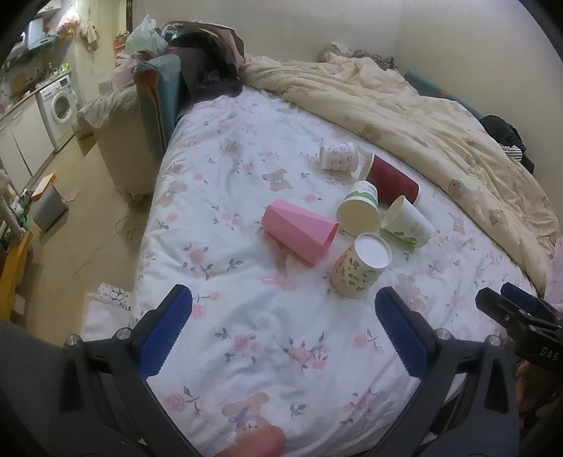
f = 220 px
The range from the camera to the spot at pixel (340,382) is 7.2 in.
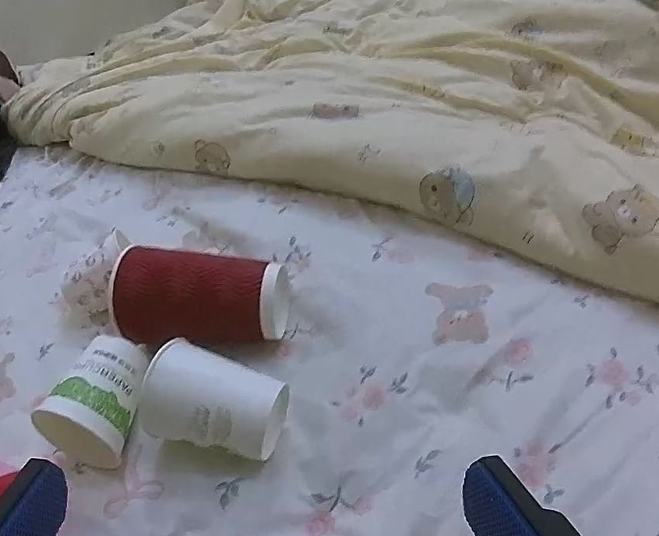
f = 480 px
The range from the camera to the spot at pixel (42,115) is 30.3 in.
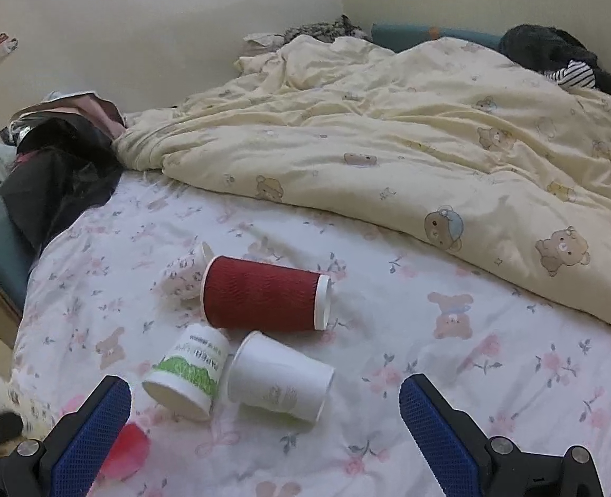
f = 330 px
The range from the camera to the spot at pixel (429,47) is 26.8 in.
